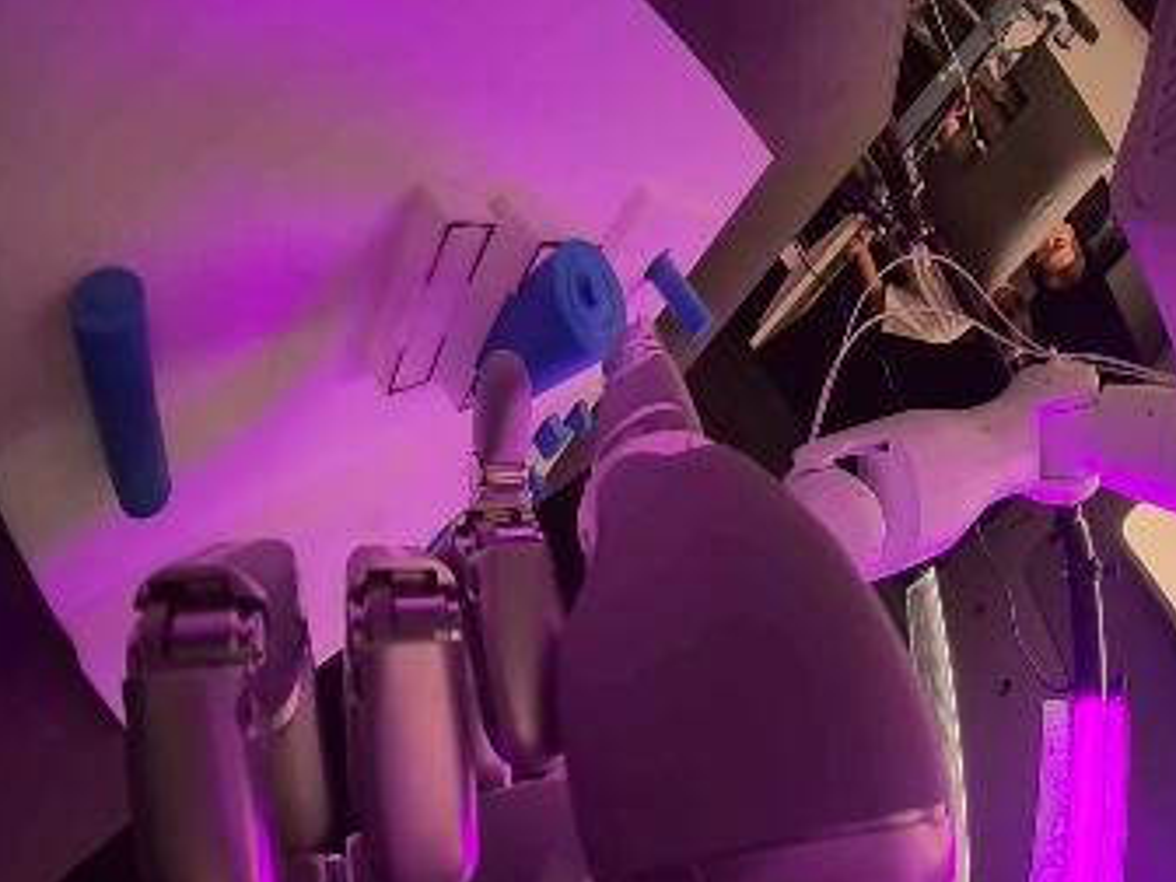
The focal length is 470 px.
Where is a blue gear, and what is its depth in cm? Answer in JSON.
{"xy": [568, 309], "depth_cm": 13.6}
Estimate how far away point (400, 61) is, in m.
0.077
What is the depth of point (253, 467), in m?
0.128
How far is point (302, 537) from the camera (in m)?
0.183
